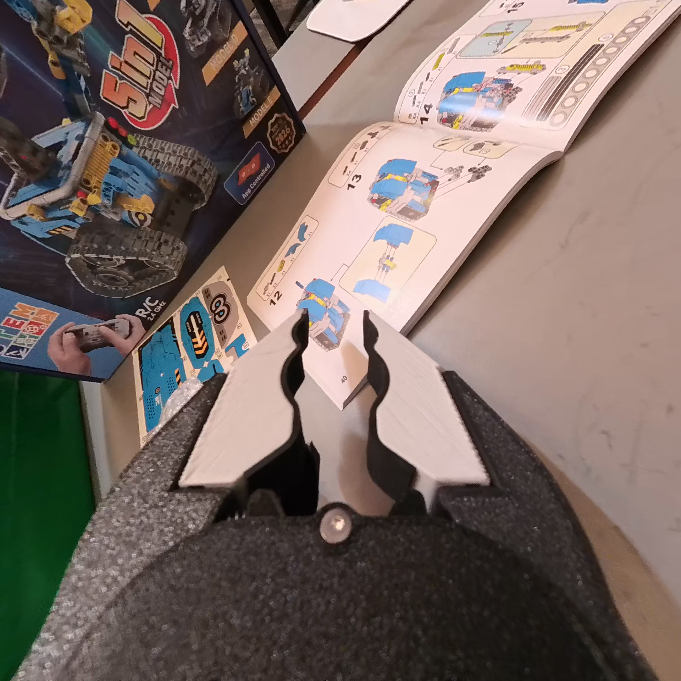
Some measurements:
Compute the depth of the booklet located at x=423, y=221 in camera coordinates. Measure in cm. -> 16.2cm
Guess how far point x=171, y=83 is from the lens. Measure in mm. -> 197mm
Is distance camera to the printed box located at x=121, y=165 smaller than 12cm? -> No
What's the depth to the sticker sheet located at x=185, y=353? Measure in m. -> 0.246m
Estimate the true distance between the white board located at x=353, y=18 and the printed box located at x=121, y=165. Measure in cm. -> 30.3cm
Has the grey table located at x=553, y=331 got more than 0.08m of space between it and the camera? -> Yes
